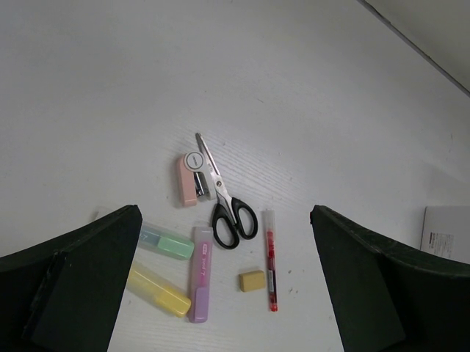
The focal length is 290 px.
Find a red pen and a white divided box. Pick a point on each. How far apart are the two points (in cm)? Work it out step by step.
Red pen: at (268, 214), depth ≈ 40.8 cm
White divided box: at (446, 229), depth ≈ 50.9 cm
Difference in the image plane ≈ 33.2 cm
Depth difference = 50.9 - 40.8 = 10.1 cm
Straight-line distance = sqrt(difference in the image plane^2 + depth difference^2) = sqrt(33.2^2 + 10.1^2) = 34.7 cm
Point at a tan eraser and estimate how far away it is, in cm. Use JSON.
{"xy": [252, 280], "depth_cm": 38.2}
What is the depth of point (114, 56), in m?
0.339
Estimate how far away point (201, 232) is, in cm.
36.1
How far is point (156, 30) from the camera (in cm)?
36.1
